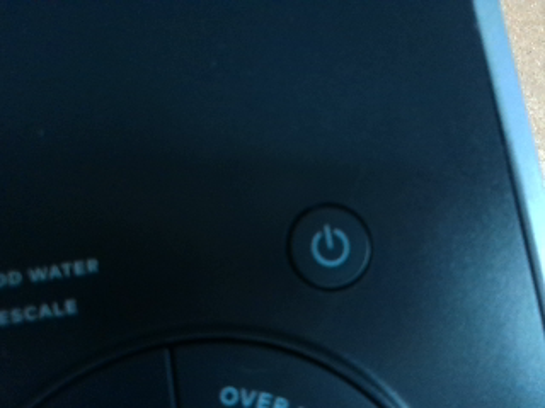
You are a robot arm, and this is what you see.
**Question:** What's the z-distance of pixel 522,317 from the camera?
**Answer:** 0.077m

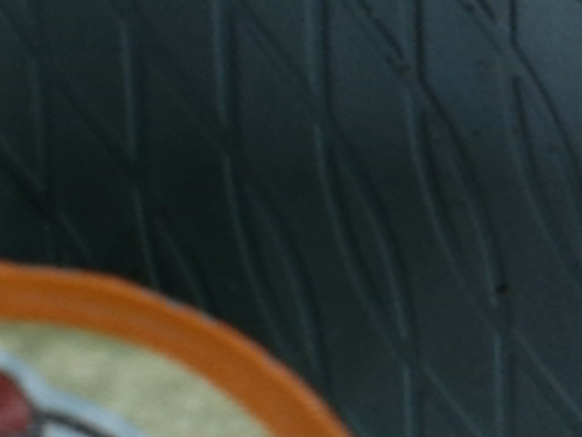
**Question:** What's the z-distance of pixel 384,260 from the camera?
**Answer:** 0.097m

